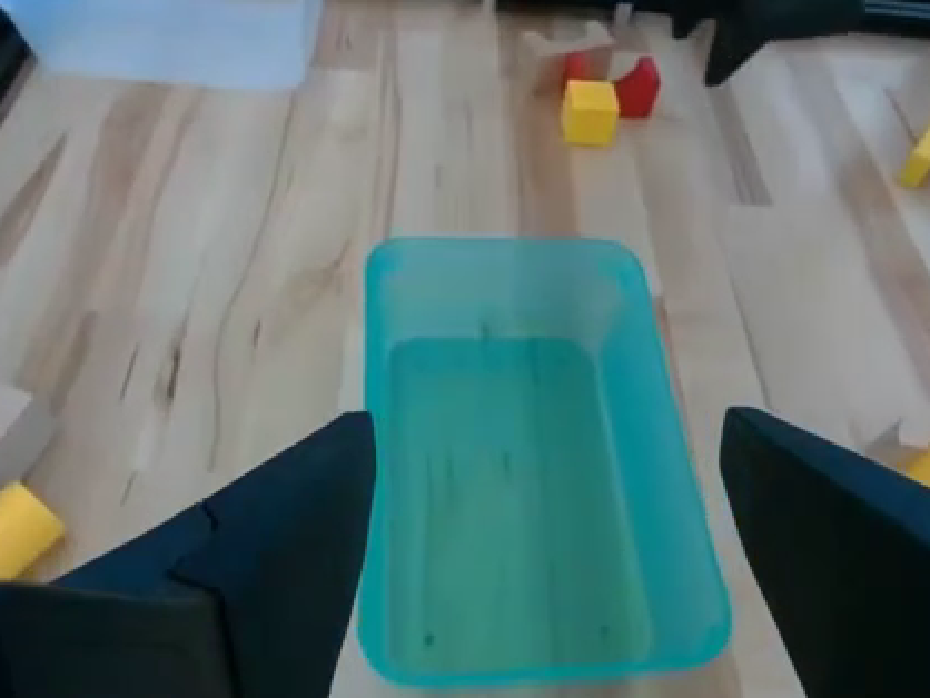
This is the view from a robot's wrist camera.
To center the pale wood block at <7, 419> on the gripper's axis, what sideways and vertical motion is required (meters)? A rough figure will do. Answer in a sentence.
The sideways and vertical offset from the gripper's axis to the pale wood block at <7, 419> is 0.21 meters to the left and 0.08 meters down.
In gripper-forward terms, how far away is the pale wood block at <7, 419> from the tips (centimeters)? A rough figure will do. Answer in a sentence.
Along where the gripper points, the separation between its tips and the pale wood block at <7, 419> is 17 centimeters.
